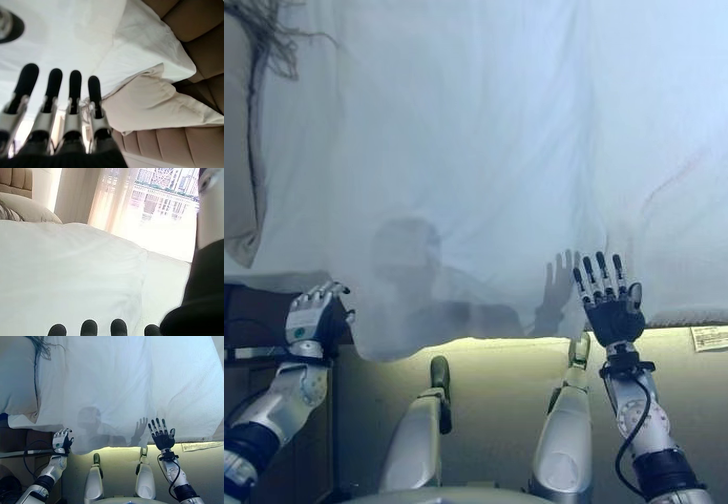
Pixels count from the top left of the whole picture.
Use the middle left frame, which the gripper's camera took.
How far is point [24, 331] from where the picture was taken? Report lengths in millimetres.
about 234 millimetres
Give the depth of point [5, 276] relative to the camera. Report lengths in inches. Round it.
about 13 inches
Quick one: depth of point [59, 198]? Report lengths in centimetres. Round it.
about 272 centimetres
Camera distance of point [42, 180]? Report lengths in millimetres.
about 2289 millimetres
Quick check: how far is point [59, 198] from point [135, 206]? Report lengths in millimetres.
about 963 millimetres
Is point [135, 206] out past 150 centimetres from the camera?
yep
